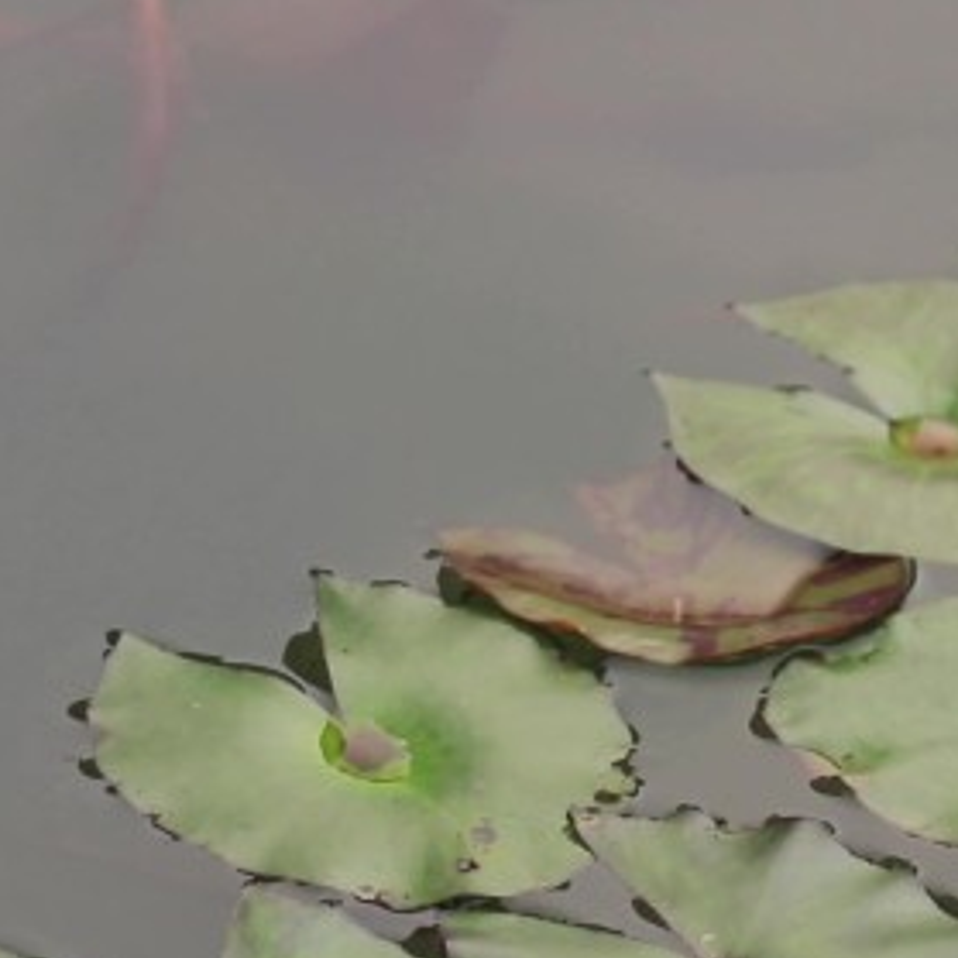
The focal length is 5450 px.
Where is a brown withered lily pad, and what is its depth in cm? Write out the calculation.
Pixel: (678, 575)
Endpoints: (441, 554), (904, 595)
Size in pixels = √((904 − 441)² + (595 − 554)²) = 465 px
Physical size ≈ 17.9 cm
Distance = focal length × physical size ÷ size in pixels = 5450 × 17.9 ÷ 465 = 209.8 cm
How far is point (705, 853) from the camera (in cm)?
197.1
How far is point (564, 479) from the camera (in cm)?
216.1
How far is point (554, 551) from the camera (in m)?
2.108
